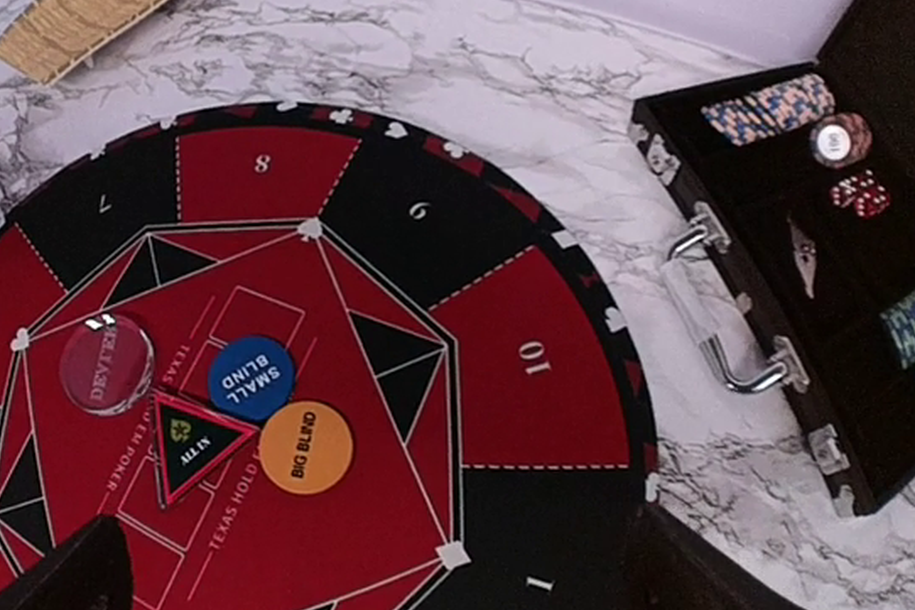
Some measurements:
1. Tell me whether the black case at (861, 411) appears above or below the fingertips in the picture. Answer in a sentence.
The black case at (861, 411) appears above the fingertips in the picture.
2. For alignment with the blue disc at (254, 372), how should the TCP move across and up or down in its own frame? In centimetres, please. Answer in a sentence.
In the gripper frame, pointing the fingers straight at the blue disc at (254, 372) calls for a shift of 6.4 cm left and 10.2 cm down.
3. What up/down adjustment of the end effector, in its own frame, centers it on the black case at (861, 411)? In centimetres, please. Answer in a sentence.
The gripper's vertical error to the black case at (861, 411), expressed in its own frame, is 9.5 cm down.
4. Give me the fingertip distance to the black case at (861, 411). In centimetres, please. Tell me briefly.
Around 31.5 cm, I'd say.
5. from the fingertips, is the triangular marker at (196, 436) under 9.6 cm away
no
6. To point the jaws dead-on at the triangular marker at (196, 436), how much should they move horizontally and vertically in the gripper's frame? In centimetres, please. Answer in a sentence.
Move the gripper 9.3 cm left and 12.3 cm down.
